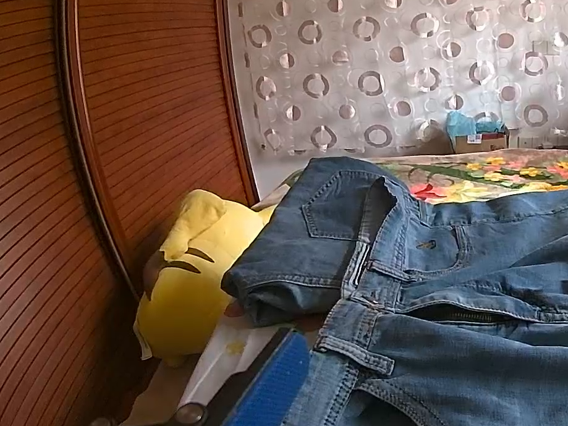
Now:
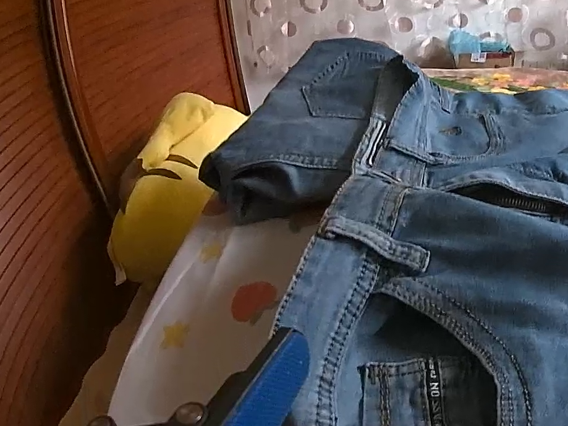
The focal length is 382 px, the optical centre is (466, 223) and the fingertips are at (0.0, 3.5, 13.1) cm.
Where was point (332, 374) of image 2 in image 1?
out of view
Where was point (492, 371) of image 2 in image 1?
out of view
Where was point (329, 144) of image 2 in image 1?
[324, 265]
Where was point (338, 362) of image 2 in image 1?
out of view
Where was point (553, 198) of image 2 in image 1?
[497, 311]
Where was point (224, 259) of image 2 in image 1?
[245, 354]
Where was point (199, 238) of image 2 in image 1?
[223, 335]
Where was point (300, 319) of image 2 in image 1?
[303, 407]
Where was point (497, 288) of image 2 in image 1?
[444, 385]
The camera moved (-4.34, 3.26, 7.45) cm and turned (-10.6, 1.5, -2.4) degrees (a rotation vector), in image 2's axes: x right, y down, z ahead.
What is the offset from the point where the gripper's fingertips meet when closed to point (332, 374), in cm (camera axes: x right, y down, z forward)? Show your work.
In image 1: out of view, so can't triangulate
Estimated depth ≈ 15.9 cm
Right of the camera ≈ -6.2 cm
Down from the camera ≈ 7.0 cm
Offset = (right, down, depth) - fingertips = (-6.2, 7.0, 15.9) - (0.0, 3.5, 13.1) = (-6.2, 3.5, 2.8) cm
Between the fingers? no
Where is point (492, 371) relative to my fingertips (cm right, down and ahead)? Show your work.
In image 1: out of view, so can't triangulate
Estimated depth ≈ 16.3 cm
Right of the camera ≈ 1.2 cm
Down from the camera ≈ 6.7 cm
Offset = (right, down, depth) - fingertips = (1.2, 6.7, 16.3) - (0.0, 3.5, 13.1) = (1.2, 3.2, 3.2) cm
Between the fingers? no
